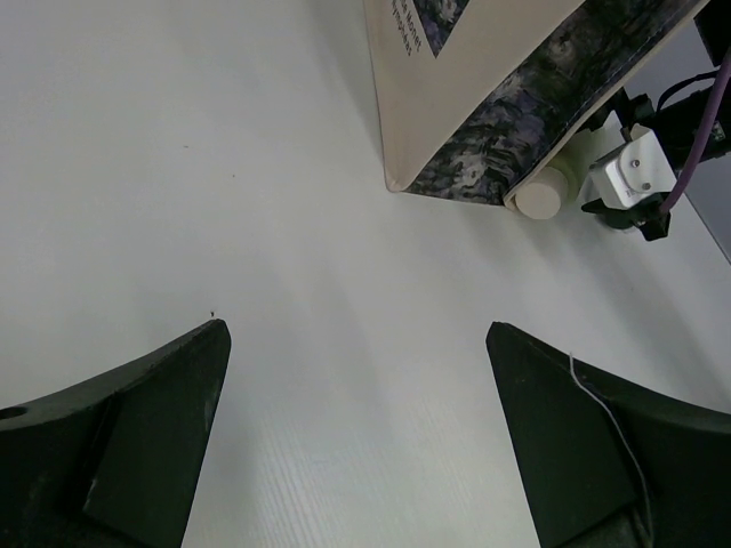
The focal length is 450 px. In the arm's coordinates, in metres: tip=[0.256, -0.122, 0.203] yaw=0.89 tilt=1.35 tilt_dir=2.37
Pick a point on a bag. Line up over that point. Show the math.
Bag: at (488, 85)
Where the gripper would land: (258, 421)
Offset right in the image ≈ 0.119 m
Offset up in the image ≈ 0.231 m
Image right, in the arm's axes = (cos(yaw), sin(yaw)) = (cos(0.89), sin(0.89)) = (0.629, 0.777)
Image up, in the arm's axes = (-sin(yaw), cos(yaw)) = (-0.777, 0.629)
Move = offset right · image right + offset up · image up = 0.119 · (0.629, 0.777) + 0.231 · (-0.777, 0.629) = (-0.105, 0.238) m
Target = tip + move = (0.256, -0.122) + (-0.105, 0.238) = (0.151, 0.116) m
Distance to move = √((-0.105)² + 0.238²) = 0.260 m
Lined up already (within 0.02 m)? 0.260 ≥ 0.02, so no
